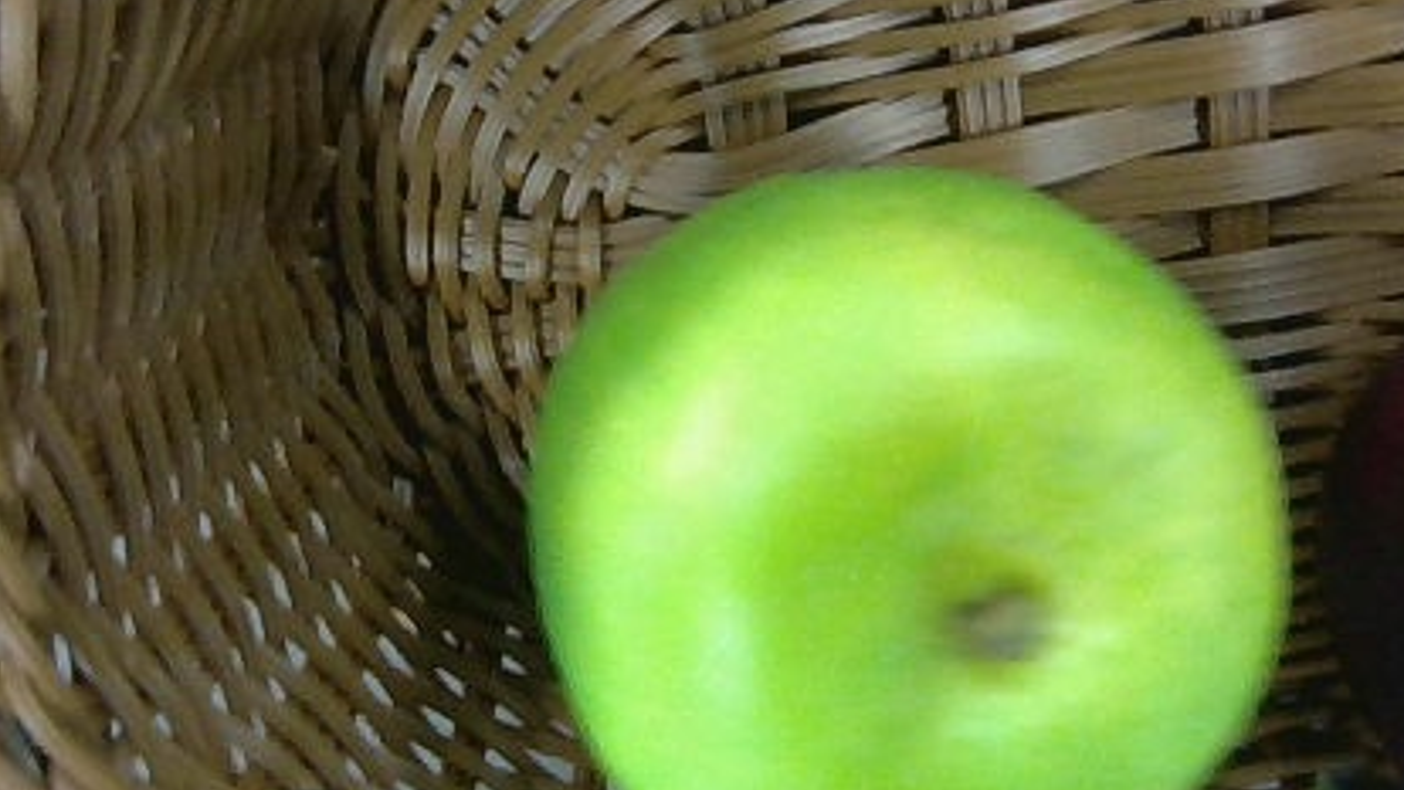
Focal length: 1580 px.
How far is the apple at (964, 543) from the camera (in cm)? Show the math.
Actual size ≈ 8.3 cm
Endpoints: (536, 578), (1283, 518)
Size in the image = √((1283 − 536)² + (578 − 518)²) = 749 px
Depth = focal length × actual size ÷ size in the image = 1580 × 8.3 ÷ 749 = 17.5 cm
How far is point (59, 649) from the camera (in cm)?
16.2
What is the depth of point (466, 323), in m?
0.216
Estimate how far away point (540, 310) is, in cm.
21.8
